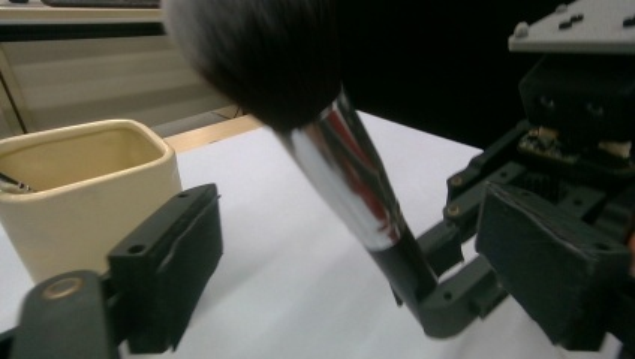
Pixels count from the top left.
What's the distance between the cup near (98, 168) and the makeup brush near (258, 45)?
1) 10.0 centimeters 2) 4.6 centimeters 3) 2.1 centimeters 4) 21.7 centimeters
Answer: 4
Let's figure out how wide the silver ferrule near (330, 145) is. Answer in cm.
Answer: 1.8 centimeters
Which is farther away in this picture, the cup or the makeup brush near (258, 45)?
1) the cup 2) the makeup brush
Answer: 1
